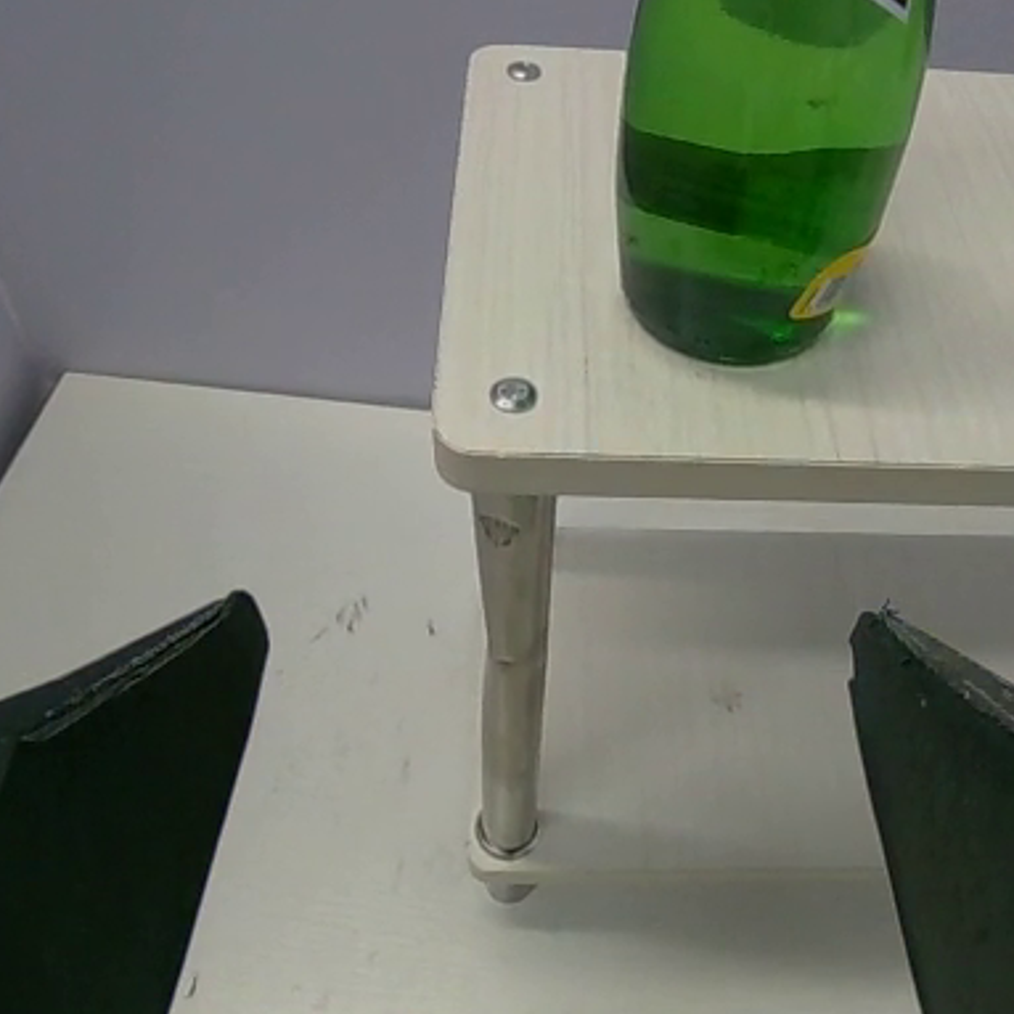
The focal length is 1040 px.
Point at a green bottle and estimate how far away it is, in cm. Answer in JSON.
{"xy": [784, 25], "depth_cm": 20.4}
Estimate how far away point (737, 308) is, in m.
0.258
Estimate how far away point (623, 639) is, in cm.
54.9
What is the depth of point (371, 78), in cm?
54.7
